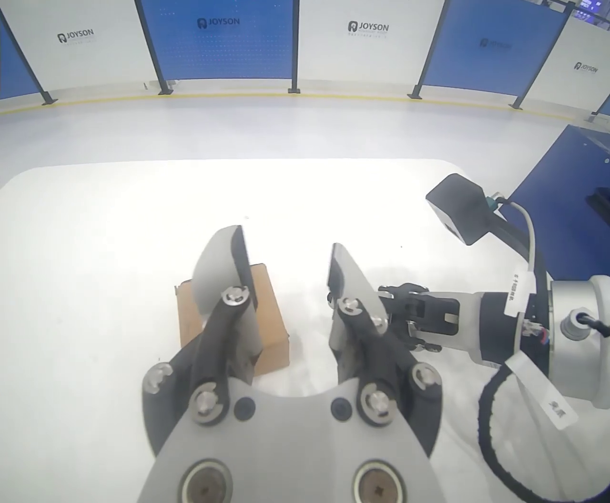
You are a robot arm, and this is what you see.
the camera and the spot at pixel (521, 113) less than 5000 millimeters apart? yep
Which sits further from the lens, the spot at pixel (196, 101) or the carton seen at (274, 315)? The spot at pixel (196, 101).
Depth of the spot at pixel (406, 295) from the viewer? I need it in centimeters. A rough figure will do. 18 centimeters.
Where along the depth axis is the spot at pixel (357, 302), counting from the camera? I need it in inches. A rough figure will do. Somewhere near 4 inches.
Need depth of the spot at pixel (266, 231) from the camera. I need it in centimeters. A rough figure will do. The camera is 37 centimeters from the spot at pixel (266, 231).
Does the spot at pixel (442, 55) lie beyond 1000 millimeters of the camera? yep
